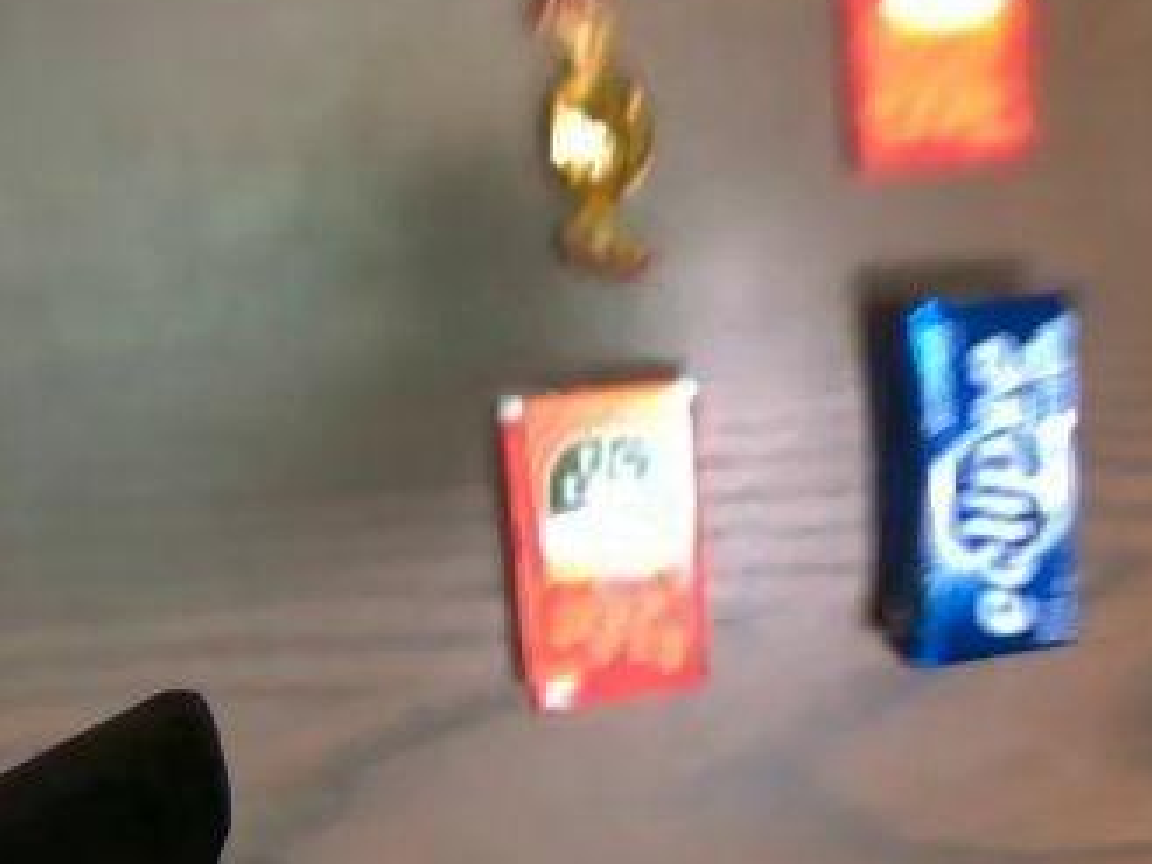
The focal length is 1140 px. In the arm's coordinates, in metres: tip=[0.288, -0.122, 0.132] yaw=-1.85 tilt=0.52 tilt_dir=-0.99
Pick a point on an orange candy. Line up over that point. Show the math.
Orange candy: pixel (604, 536)
Going straight down, the gripper lands at: (550, 486)
Gap right in the image ≈ 0.011 m
Gap up in the image ≈ -0.010 m
Image right, in the arm's axes = (cos(yaw), sin(yaw)) = (cos(-1.85), sin(-1.85)) = (-0.276, -0.961)
Image up, in the arm's axes = (-sin(yaw), cos(yaw)) = (0.961, -0.276)
Move = gap right × image right + gap up × image up = 0.011 × (-0.276, -0.961) + (-0.010) × (0.961, -0.276) = (-0.013, -0.008) m
Goal = tip + move = (0.288, -0.122) + (-0.013, -0.008) = (0.275, -0.130) m
Distance to move = √((-0.013)² + (-0.008)²) = 0.015 m
Lined up before the move (within 0.02 m)? 0.015 < 0.02, so yes
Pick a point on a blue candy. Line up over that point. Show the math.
Blue candy: pixel (982, 466)
Going straight down, the gripper lands at: (550, 486)
Gap right in the image ≈ 0.084 m
Gap up in the image ≈ 0.004 m
Image right, in the arm's axes = (cos(yaw), sin(yaw)) = (cos(-1.85), sin(-1.85)) = (-0.276, -0.961)
Image up, in the arm's axes = (-sin(yaw), cos(yaw)) = (0.961, -0.276)
Move = gap right × image right + gap up × image up = 0.084 × (-0.276, -0.961) + 0.004 × (0.961, -0.276) = (-0.019, -0.082) m
Goal = tip + move = (0.288, -0.122) + (-0.019, -0.082) = (0.269, -0.204) m
Distance to move = √((-0.019)² + (-0.082)²) = 0.084 m
Lined up before the move (within 0.02 m)? 0.084 ≥ 0.02, so no
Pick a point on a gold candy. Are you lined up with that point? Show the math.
Gold candy: pixel (590, 127)
Going straight down, the gripper lands at: (550, 486)
Gap right in the image ≈ 0.009 m
Gap up in the image ≈ 0.070 m
Image right, in the arm's axes = (cos(yaw), sin(yaw)) = (cos(-1.85), sin(-1.85)) = (-0.276, -0.961)
Image up, in the arm's axes = (-sin(yaw), cos(yaw)) = (0.961, -0.276)
Move = gap right × image right + gap up × image up = 0.009 × (-0.276, -0.961) + 0.070 × (0.961, -0.276) = (0.065, -0.028) m
Goal = tip + move = (0.288, -0.122) + (0.065, -0.028) = (0.353, -0.150) m
Distance to move = √(0.065² + (-0.028)²) = 0.071 m
Lined up (within 0.02 m)? 0.071 ≥ 0.02, so no
